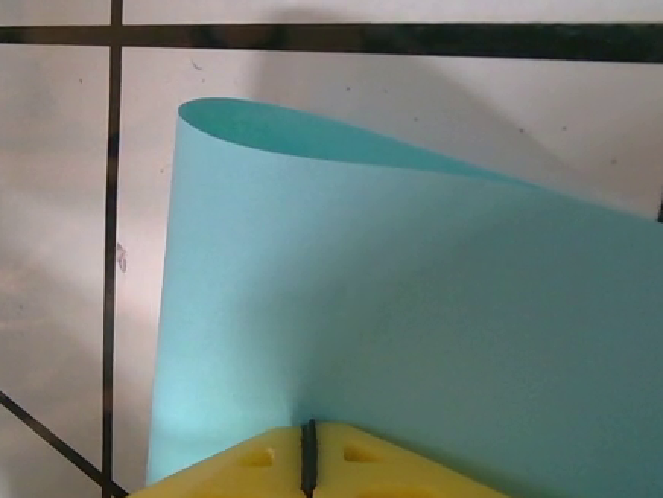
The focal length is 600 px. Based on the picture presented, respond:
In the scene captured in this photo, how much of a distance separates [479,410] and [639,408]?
0.02 metres

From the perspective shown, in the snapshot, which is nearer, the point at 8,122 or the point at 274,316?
the point at 274,316

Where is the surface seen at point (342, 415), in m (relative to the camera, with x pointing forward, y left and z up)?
(0.089, -0.002, -0.024)

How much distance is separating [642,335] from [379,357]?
3.3 centimetres

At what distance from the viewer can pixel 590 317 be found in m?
0.07

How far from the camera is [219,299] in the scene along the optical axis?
0.319ft

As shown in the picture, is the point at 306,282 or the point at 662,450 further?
the point at 306,282

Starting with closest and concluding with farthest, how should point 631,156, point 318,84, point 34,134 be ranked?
1. point 631,156
2. point 318,84
3. point 34,134

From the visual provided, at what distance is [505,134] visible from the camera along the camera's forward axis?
7.2 centimetres

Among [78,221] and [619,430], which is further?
[78,221]

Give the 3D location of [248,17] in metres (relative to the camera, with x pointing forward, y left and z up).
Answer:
(0.094, 0.013, 0.037)

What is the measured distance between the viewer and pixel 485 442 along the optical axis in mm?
78

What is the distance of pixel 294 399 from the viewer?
3.67 inches

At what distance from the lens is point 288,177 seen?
0.09 metres

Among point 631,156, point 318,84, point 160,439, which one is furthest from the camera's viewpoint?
point 160,439

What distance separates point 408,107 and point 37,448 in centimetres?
14.0

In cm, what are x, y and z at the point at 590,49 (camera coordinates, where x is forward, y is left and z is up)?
(6.6, -2.8, 2.1)

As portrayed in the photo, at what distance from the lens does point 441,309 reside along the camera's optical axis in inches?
3.04

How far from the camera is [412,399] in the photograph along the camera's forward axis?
0.08 m

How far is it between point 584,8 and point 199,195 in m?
0.06

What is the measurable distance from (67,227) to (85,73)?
0.115 ft

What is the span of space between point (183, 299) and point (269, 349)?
0.02 meters

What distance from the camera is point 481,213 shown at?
7.3 centimetres
